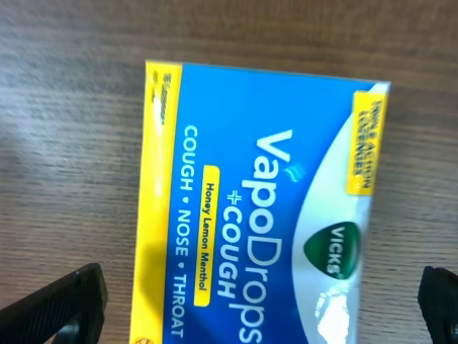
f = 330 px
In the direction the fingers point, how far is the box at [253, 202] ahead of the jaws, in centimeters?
Approx. 1.9 centimeters
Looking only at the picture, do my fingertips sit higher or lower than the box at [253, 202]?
Lower
